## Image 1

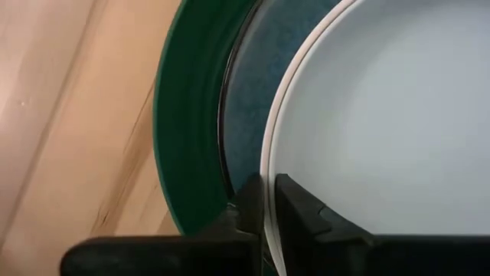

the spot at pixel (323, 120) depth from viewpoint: 5 inches
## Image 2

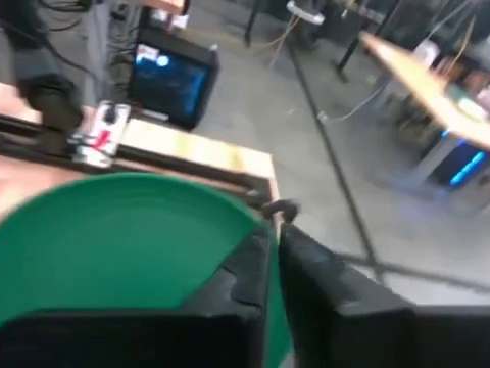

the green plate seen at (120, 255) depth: 10 inches
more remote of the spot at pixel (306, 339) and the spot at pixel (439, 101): The spot at pixel (439, 101)
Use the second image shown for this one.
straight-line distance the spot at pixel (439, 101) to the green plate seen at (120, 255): 106 inches
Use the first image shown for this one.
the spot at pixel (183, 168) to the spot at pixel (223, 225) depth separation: 3 inches
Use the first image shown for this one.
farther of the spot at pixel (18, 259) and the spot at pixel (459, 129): The spot at pixel (18, 259)
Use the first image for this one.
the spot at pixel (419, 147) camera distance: 5 inches
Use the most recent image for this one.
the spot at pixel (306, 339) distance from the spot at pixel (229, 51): 149 inches
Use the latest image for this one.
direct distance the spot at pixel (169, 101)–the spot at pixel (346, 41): 104 inches
